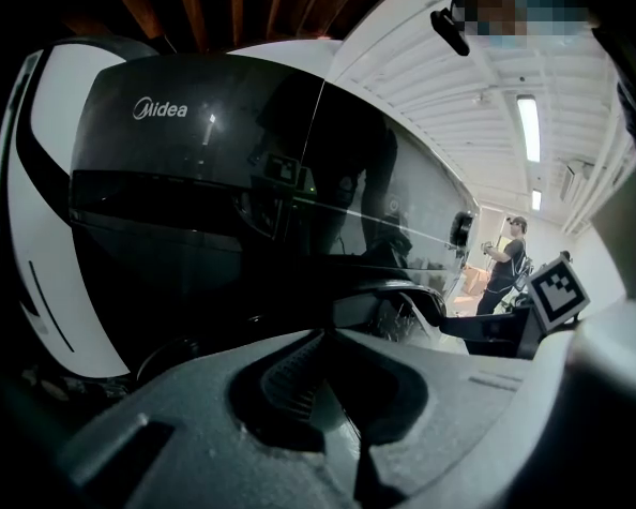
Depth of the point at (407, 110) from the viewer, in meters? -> I'd say 1.908 meters.
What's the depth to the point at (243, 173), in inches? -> Roughly 3.7 inches.
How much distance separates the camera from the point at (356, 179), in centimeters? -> I'd estimate 11.5 centimeters.
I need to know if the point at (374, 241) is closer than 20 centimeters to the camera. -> Yes.
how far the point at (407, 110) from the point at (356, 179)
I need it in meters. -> Somewhere around 3.267 meters.
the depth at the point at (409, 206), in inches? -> Approximately 5.4 inches.
